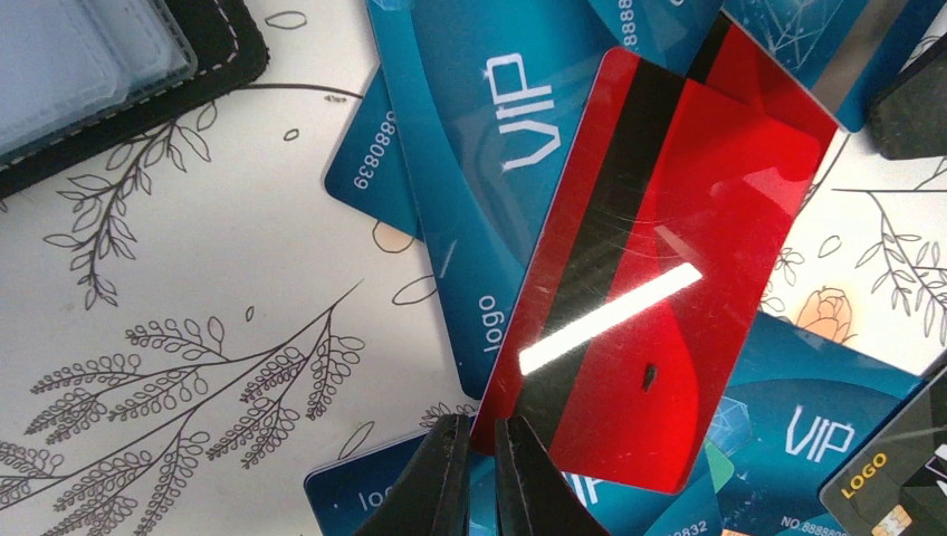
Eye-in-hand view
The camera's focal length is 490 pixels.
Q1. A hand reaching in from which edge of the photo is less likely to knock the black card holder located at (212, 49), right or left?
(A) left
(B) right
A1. (B) right

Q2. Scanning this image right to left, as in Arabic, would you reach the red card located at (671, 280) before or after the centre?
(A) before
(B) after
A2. (A) before

